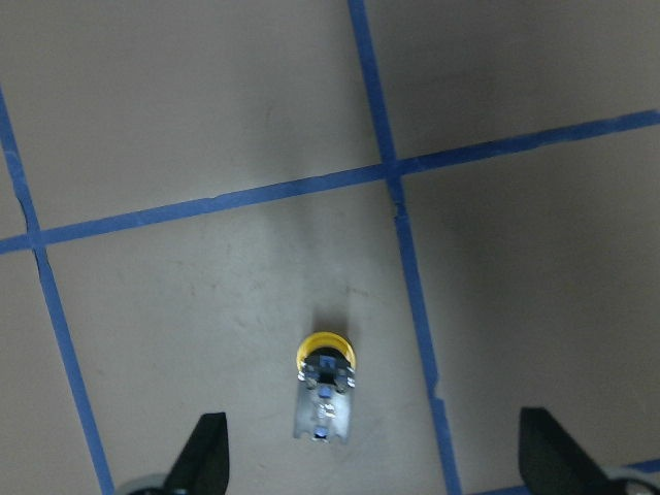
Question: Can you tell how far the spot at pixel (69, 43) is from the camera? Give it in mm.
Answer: 306 mm

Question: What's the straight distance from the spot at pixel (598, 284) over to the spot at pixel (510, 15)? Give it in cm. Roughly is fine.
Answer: 19 cm

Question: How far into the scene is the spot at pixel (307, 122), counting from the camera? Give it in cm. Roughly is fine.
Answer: 31 cm

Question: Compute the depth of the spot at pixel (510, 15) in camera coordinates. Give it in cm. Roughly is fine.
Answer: 30 cm

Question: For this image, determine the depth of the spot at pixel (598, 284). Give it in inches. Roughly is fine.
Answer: 13 in

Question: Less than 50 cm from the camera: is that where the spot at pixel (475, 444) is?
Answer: yes

